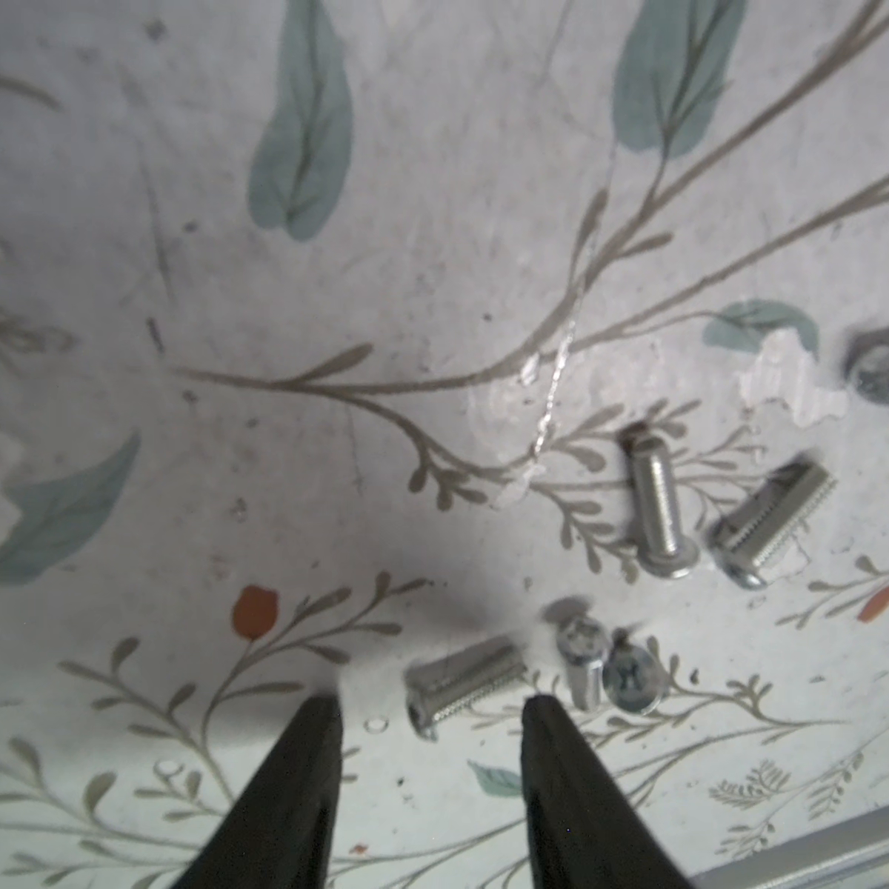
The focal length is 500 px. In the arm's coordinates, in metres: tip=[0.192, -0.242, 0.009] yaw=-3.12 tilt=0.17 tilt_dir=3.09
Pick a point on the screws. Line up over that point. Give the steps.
Screws: at (467, 682)
Going straight down, the gripper lands at: (439, 709)
Offset right in the picture ≈ 0.006 m
Offset up in the picture ≈ 0.004 m
Picture right, in the arm's axes = (cos(yaw), sin(yaw)) = (cos(-3.12), sin(-3.12)) = (-1.000, -0.022)
Picture up, in the arm's axes = (-sin(yaw), cos(yaw)) = (0.022, -1.000)
Move = offset right × picture right + offset up × picture up = 0.006 × (-1.000, -0.022) + 0.004 × (0.022, -1.000) = (-0.006, -0.004) m
Goal = tip + move = (0.192, -0.242) + (-0.006, -0.004) = (0.186, -0.246) m
Length of the move = √((-0.006)² + (-0.004)²) = 0.007 m
Lined up to begin with (within 0.02 m)? 0.007 < 0.02, so yes
